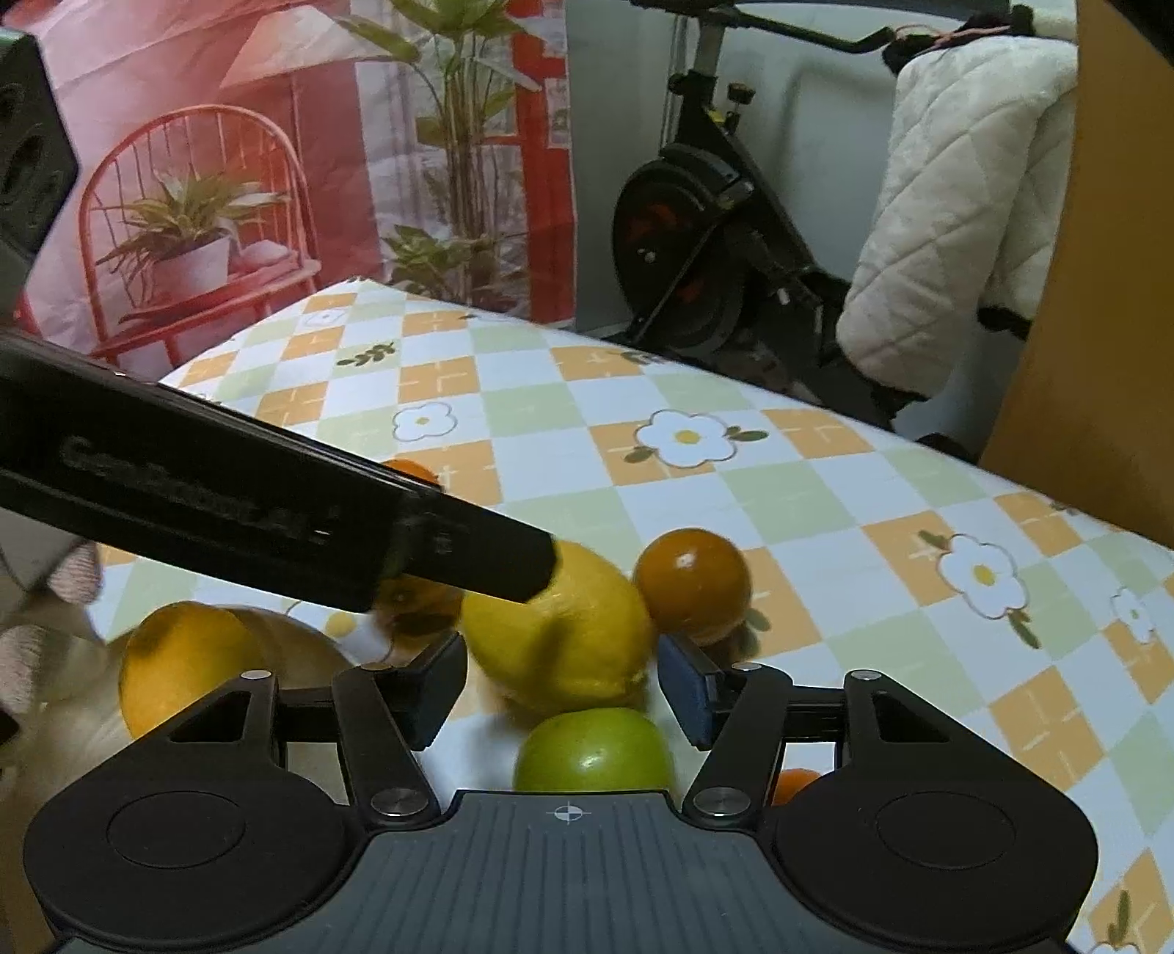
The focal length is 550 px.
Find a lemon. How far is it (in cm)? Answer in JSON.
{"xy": [577, 647], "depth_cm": 15.2}
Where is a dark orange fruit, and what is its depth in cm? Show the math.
Pixel: (690, 577)
Opposite edges: (670, 532), (722, 637)
Size in the image = sqrt((722 - 670)**2 + (637 - 532)**2) = 117 px
Real size ~ 4.2 cm
Distance from the camera = focal length * real size / size in the image = 550 * 4.2 / 117 = 19.7 cm
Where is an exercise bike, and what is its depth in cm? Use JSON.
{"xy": [711, 256], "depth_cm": 101.6}
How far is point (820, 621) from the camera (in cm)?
20.6
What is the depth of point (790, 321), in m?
0.921
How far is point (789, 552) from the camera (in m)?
0.235
